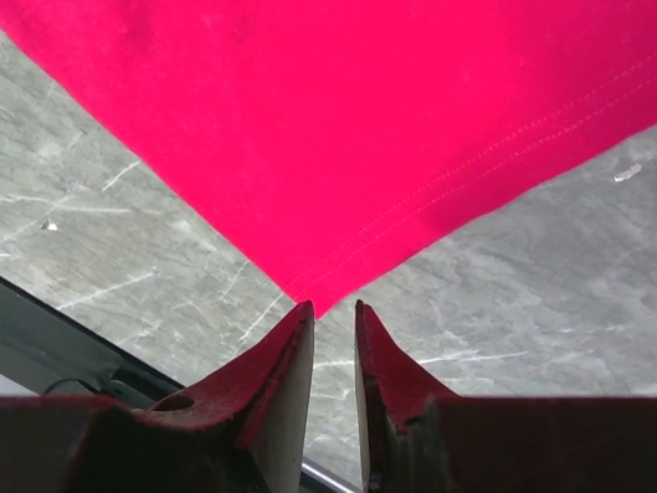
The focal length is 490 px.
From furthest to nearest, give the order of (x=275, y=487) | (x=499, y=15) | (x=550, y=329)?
(x=550, y=329)
(x=499, y=15)
(x=275, y=487)

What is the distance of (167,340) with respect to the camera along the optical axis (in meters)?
0.30

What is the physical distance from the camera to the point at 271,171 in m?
0.20

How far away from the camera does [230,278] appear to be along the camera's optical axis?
0.25 metres

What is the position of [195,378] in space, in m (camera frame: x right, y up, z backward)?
(-0.086, -0.085, -0.317)

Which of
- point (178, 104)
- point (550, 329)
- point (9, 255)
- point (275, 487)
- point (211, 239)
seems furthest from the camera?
point (9, 255)

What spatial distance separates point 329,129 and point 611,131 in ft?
0.31

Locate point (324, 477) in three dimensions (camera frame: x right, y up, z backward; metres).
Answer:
(-0.003, -0.172, -0.361)

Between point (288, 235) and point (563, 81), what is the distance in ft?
0.40

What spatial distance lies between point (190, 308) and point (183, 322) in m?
0.02

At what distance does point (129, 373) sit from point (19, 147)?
0.551 feet

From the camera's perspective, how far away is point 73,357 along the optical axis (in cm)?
33.5

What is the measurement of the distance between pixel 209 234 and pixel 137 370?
0.15 metres

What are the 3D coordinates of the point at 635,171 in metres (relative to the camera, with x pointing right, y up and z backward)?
(0.103, 0.025, -0.159)

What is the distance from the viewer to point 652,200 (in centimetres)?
16.3

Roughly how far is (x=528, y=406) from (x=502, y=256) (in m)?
0.17

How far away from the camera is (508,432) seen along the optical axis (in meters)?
0.03

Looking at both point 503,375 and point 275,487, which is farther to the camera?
point 503,375

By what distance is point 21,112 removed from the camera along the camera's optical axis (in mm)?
214

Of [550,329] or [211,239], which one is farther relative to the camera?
[211,239]

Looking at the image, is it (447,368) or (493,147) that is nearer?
(493,147)

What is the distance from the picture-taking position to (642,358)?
0.21 m

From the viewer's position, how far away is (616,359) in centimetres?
21.3
